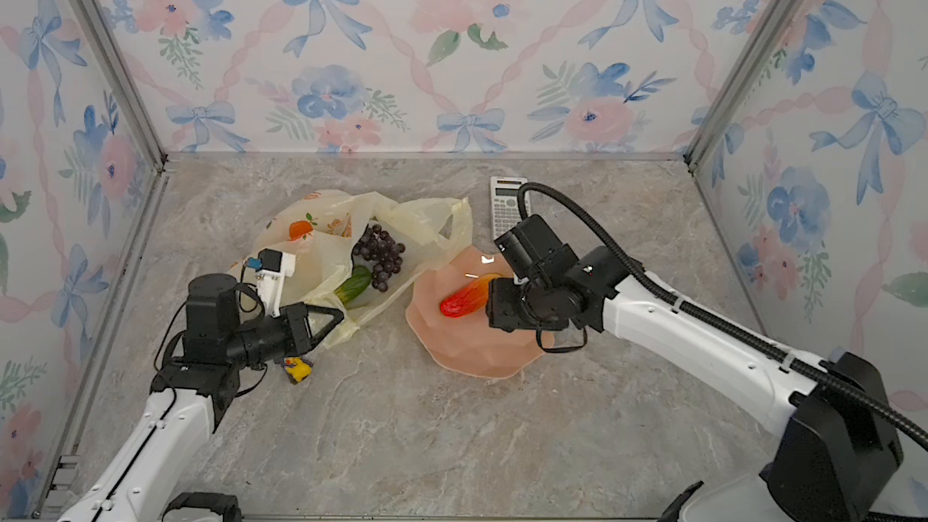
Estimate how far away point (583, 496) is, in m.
0.809
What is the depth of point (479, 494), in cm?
81.4
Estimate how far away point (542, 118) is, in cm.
122.6
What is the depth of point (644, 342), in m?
0.557
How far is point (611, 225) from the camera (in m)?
1.134
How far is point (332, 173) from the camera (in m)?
1.225
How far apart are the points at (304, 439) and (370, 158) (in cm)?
61.6
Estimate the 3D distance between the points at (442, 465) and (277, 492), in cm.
24.4
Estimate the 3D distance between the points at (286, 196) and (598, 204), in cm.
65.1
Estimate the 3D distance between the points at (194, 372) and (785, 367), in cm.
57.1
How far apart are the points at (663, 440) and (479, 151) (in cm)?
68.8
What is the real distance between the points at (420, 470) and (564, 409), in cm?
24.7
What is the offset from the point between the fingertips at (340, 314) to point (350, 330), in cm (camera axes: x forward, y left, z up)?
-2.1, -1.6, -2.0
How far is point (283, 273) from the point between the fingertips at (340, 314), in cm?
10.8
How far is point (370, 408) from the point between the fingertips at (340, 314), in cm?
18.4
